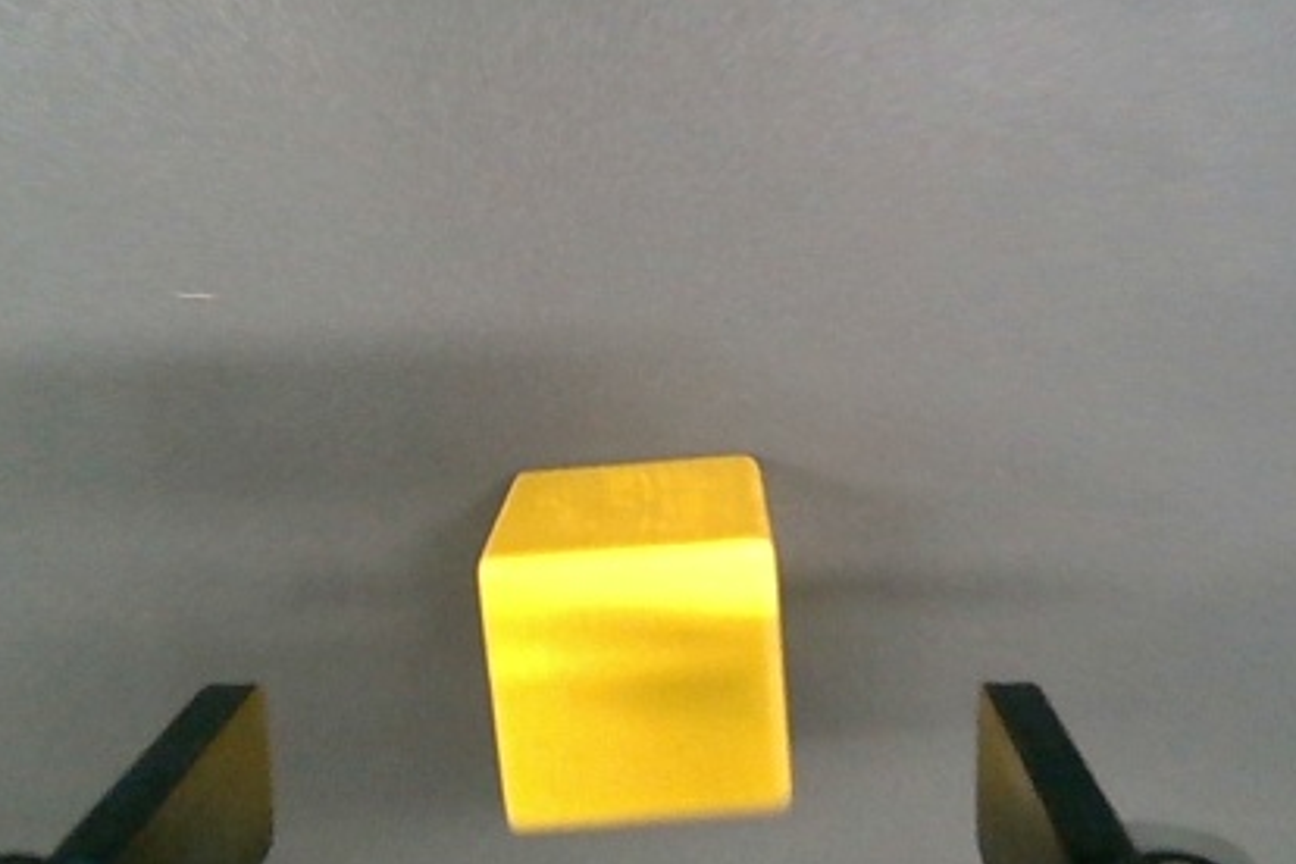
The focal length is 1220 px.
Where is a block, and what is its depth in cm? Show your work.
Position in the image: (630, 643)
Endpoints: (485, 656), (781, 632)
Apparent size = sqrt((781 - 485)^2 + (656 - 632)^2) = 297 px
Actual size: about 4.6 cm
Distance from the camera = focal length * actual size / apparent size = 1220 * 4.6 / 297 = 18.9 cm
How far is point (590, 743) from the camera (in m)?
0.188
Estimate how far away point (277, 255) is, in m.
0.233
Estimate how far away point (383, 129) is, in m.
0.230
